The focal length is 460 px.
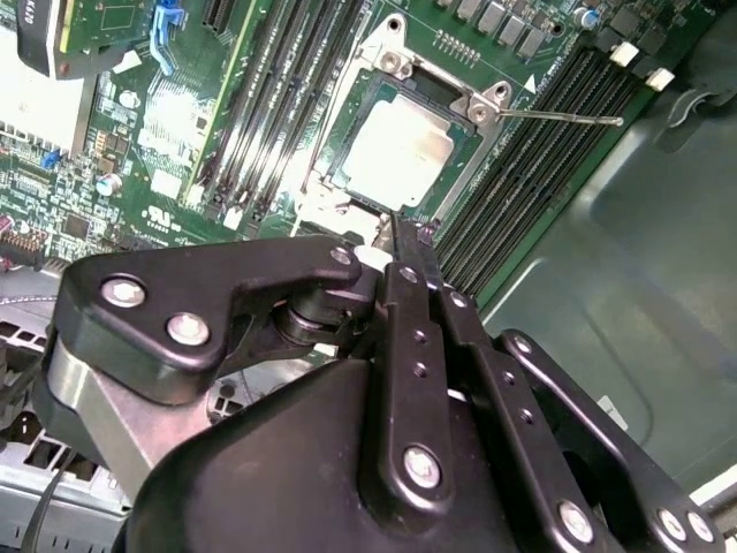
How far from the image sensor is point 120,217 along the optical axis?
0.24 meters

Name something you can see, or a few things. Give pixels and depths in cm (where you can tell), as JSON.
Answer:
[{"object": "thin locking lever", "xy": [564, 115]}, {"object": "cpu", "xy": [397, 156], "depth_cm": 21.2}]

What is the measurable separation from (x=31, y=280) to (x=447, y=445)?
0.978 ft

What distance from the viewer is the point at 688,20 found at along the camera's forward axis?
19.1 cm

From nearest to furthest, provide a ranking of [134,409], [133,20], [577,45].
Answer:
[134,409] → [133,20] → [577,45]

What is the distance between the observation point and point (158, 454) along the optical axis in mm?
63

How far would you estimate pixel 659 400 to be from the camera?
14.9cm

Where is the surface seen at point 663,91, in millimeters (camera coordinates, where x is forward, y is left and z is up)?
(208, -137, 84)

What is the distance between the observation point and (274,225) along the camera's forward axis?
240 mm

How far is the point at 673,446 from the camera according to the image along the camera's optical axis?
139mm

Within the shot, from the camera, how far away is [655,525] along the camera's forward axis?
77 mm

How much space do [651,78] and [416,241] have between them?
0.13 metres

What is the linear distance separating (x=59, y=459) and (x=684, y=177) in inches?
12.69

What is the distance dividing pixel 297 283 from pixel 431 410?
0.135 ft

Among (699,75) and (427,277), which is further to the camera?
(699,75)

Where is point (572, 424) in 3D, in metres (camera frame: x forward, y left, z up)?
(0.102, -0.046, -0.034)

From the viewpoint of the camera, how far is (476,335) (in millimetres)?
113

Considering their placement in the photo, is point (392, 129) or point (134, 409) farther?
point (392, 129)
